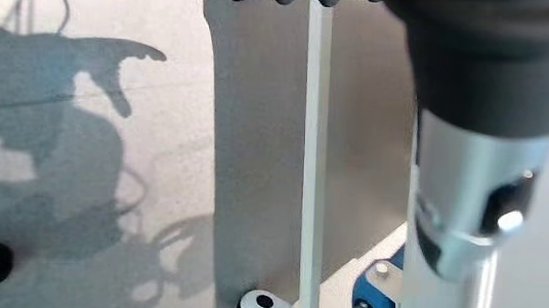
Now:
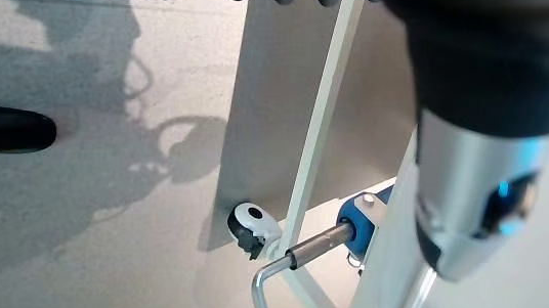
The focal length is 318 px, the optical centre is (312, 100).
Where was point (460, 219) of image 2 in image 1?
on the gripper
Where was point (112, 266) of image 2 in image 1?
out of view
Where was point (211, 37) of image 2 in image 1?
[179, 112]
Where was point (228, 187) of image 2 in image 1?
[228, 276]
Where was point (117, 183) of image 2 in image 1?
[94, 303]
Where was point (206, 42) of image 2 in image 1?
[174, 118]
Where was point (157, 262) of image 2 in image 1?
out of view
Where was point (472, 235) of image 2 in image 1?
on the gripper
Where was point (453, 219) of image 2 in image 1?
on the gripper
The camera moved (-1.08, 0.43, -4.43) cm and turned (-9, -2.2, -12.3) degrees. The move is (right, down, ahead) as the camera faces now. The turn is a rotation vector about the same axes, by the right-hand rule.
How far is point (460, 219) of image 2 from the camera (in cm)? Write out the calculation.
Match in image 1: it moves with the camera, so can't triangulate
Depth ≈ 7.0 cm
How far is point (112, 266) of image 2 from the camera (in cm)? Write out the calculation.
Match in image 1: out of view, so can't triangulate
Depth ≈ 63.9 cm
